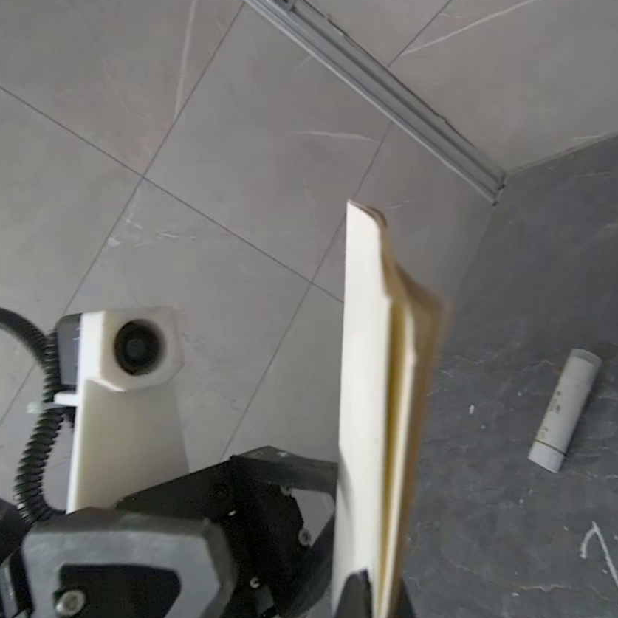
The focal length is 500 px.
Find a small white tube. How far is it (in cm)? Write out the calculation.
Position in the image: (563, 407)
Edges: (542, 466), (588, 351)
Size in pixels = √((588 − 542)² + (466 − 351)²) = 124 px
True size ≈ 9.8 cm
Distance from the camera = focal length × true size ÷ size in pixels = 500 × 9.8 ÷ 124 = 39.5 cm
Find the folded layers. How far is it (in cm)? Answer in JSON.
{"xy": [382, 599], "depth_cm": 7.8}
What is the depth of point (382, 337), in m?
0.089
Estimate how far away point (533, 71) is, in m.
0.580
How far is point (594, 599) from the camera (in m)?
0.337
